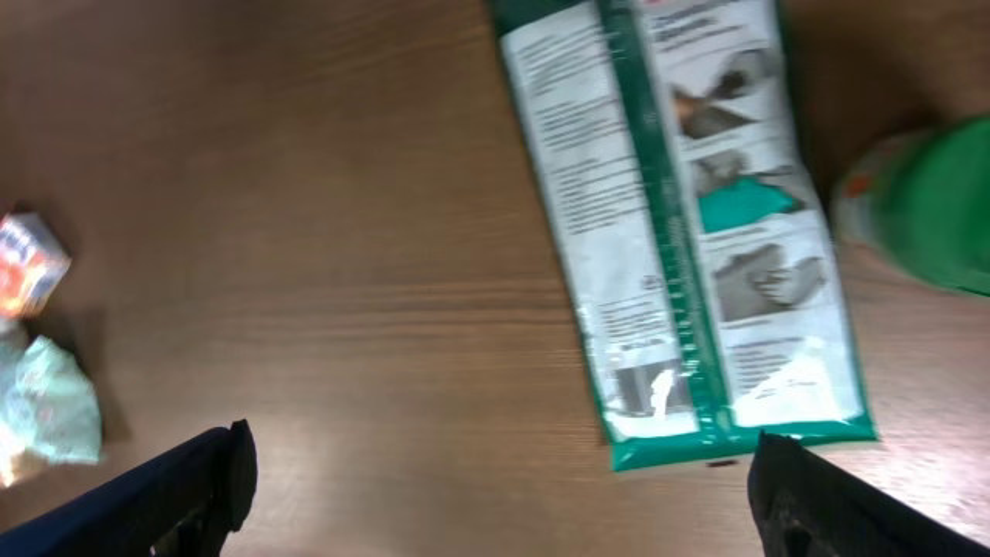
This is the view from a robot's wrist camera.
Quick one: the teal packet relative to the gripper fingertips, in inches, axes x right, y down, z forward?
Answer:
(3.3, -5.5, 6.7)
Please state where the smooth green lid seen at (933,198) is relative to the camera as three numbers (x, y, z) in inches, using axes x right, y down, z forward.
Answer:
(6.3, -1.1, 7.1)
